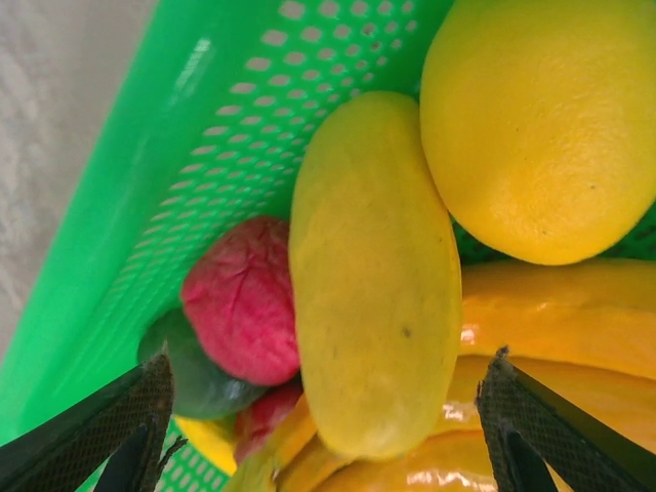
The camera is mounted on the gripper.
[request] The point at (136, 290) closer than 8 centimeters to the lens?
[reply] no
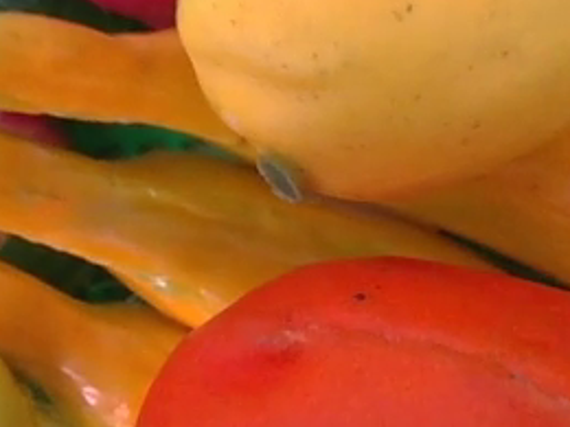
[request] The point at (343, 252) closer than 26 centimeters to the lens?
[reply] yes
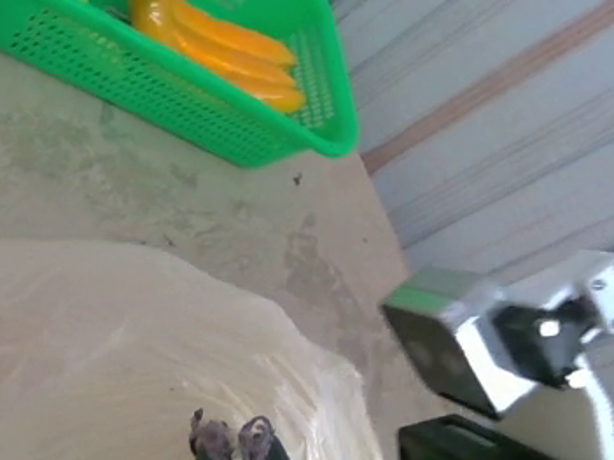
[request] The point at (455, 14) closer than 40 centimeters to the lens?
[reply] no
